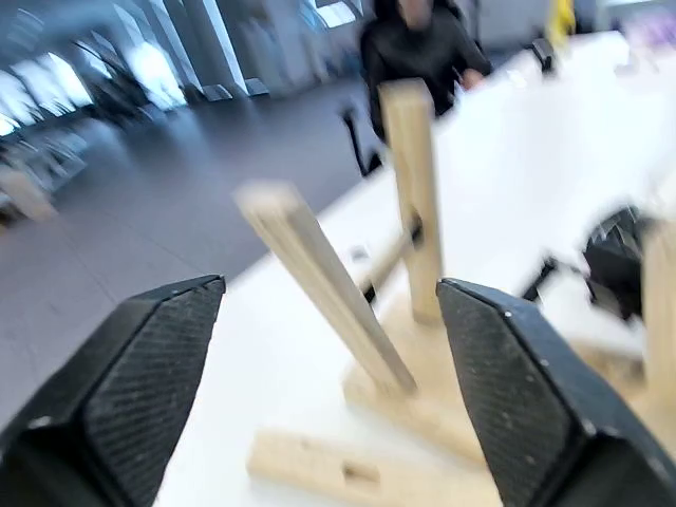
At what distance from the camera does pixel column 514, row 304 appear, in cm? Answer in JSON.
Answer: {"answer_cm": 6.9}
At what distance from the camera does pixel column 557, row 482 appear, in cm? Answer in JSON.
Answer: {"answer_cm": 5.0}
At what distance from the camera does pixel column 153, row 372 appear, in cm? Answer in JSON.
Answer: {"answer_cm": 6.4}
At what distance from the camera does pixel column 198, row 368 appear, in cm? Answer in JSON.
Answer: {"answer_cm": 8.3}
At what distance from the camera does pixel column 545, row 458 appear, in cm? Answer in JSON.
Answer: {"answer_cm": 5.2}
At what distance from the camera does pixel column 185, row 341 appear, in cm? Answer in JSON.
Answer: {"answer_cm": 7.7}
